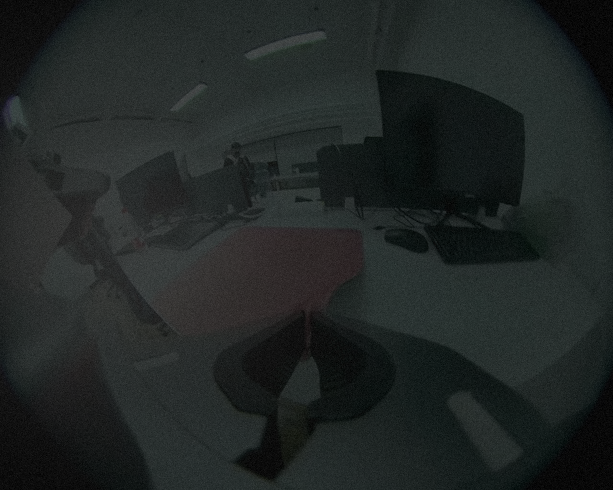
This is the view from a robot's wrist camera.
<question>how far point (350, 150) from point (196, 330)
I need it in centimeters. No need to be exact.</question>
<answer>63</answer>
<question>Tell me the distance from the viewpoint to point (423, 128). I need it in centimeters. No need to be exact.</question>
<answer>27</answer>
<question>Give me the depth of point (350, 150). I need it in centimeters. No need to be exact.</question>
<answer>44</answer>
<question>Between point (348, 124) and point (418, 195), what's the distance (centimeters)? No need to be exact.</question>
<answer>323</answer>
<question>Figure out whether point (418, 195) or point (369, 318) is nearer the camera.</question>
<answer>point (369, 318)</answer>
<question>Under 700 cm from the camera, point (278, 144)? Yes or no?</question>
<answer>yes</answer>
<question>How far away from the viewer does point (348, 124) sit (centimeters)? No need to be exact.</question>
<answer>259</answer>
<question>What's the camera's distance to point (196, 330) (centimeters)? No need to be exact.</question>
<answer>18</answer>
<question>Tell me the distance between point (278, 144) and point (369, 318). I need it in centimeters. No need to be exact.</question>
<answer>419</answer>
